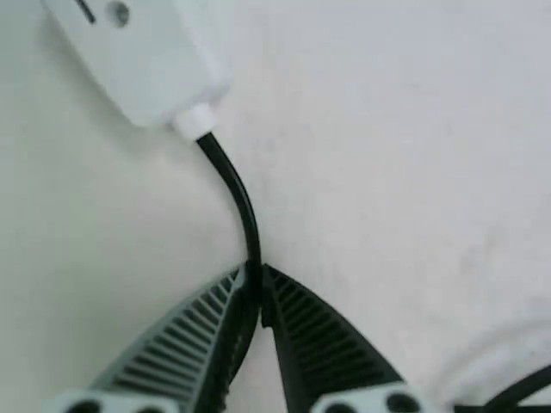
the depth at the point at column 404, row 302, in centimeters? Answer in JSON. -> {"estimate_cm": 12.2}
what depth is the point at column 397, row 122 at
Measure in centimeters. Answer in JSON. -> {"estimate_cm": 11.0}
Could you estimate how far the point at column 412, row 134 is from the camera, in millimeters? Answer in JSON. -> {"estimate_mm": 111}
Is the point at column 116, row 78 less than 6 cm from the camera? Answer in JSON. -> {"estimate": false}
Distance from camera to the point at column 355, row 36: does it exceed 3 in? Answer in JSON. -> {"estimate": true}
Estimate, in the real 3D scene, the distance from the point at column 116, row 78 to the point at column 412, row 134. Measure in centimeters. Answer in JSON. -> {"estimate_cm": 8.5}
